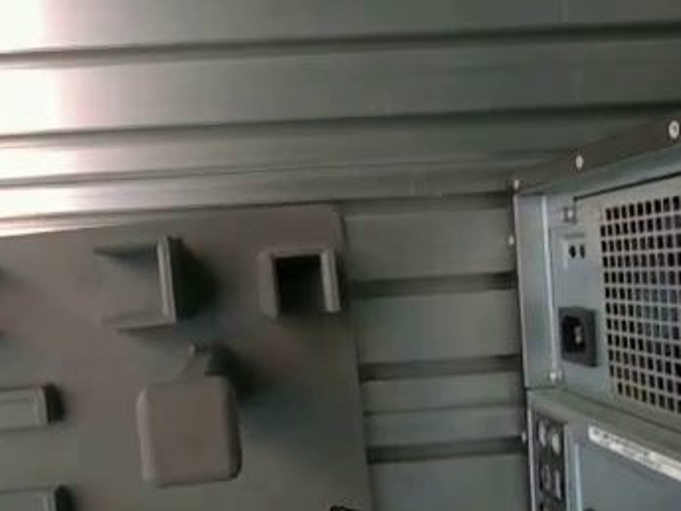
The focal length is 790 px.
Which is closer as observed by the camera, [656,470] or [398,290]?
[656,470]

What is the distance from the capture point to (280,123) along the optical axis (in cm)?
37.8

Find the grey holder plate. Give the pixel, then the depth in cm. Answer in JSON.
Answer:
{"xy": [32, 343], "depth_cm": 35.4}

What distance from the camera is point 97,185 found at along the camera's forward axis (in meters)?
0.37

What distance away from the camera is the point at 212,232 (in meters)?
0.37

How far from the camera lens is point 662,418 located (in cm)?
28.3

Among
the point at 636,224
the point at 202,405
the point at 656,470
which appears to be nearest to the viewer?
the point at 202,405

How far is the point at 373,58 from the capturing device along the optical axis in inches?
15.13

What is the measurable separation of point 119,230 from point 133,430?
9.4 cm

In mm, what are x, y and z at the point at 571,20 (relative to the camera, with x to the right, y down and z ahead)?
(113, -115, 396)

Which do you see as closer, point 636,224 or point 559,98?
point 636,224

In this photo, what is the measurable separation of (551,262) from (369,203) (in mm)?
89

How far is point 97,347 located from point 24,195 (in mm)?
81

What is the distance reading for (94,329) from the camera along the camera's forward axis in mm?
357

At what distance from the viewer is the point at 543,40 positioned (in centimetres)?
39.5

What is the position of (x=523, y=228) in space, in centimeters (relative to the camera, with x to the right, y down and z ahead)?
(8.6, -1.3, 38.1)

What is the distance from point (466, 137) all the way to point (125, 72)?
0.17 m

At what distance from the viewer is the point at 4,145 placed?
0.36 metres
